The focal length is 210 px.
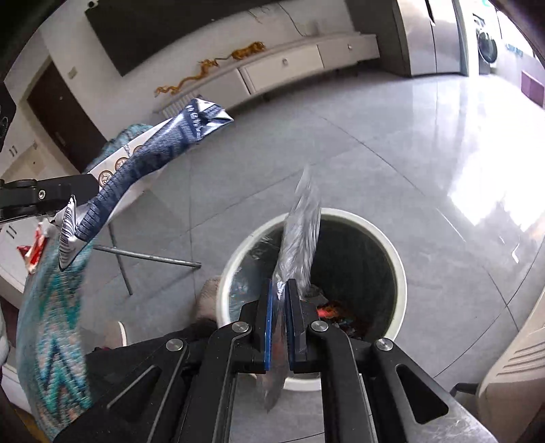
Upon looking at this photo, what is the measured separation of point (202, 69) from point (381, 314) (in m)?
1.719

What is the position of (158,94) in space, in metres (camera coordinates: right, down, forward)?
(-0.876, -1.014, 1.121)

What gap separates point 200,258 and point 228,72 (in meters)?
1.207

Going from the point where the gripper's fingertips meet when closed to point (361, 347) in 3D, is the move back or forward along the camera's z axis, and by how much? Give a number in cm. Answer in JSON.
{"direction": "back", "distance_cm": 6.2}

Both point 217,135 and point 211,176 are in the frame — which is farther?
point 217,135

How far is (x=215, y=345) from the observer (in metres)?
0.065

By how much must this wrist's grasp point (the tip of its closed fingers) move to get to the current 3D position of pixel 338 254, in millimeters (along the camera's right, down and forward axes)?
(100, 0, 205)

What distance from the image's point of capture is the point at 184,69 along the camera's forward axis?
1112 mm

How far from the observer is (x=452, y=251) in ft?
1.359

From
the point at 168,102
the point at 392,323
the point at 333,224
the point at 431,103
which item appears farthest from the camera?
the point at 168,102

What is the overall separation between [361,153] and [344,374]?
32.63 inches

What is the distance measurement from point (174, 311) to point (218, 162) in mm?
779

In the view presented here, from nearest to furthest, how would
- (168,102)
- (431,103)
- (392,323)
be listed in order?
(392,323), (431,103), (168,102)

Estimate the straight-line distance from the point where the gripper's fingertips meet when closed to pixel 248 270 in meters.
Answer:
0.197

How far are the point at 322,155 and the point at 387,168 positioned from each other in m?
0.270

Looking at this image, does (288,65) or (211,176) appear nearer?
(211,176)

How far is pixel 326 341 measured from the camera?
6.8 centimetres

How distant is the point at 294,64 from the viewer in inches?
44.87

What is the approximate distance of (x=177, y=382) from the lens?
0.050 meters

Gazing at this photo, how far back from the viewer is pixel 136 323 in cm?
63.1

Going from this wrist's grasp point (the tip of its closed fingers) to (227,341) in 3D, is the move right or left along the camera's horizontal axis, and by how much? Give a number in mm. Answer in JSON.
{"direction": "left", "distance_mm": 19}

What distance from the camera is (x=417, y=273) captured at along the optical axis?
429mm

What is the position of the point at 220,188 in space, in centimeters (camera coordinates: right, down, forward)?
(-25.0, -19.1, 90.0)

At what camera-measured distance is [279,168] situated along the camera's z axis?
83.9 centimetres

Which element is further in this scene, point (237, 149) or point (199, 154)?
point (199, 154)

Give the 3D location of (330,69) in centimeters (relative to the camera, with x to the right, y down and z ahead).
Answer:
(40.9, -124.0, 121.6)

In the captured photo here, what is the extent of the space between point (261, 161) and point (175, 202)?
1.584 ft
